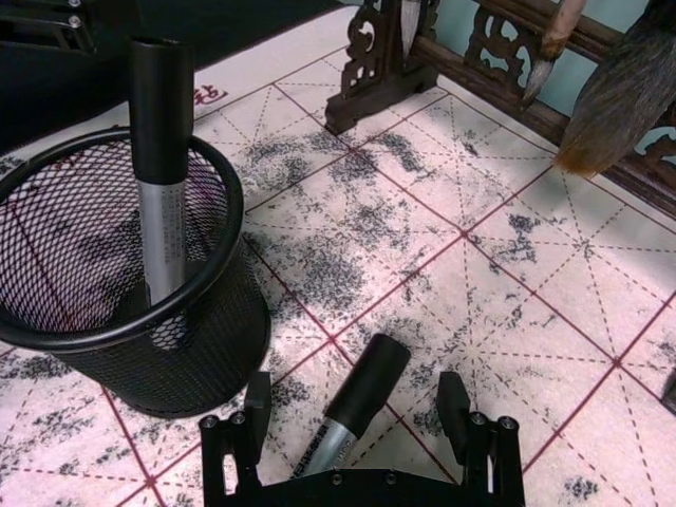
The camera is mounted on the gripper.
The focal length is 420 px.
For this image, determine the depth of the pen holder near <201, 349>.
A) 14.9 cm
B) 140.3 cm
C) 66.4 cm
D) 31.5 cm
A
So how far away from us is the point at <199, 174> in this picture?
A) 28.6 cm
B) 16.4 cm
B
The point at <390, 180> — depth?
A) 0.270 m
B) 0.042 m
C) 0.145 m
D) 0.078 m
A
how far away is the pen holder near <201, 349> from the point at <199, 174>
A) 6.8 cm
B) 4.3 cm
A
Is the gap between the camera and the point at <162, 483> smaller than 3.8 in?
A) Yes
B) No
B
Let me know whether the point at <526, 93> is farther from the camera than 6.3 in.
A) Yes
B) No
A
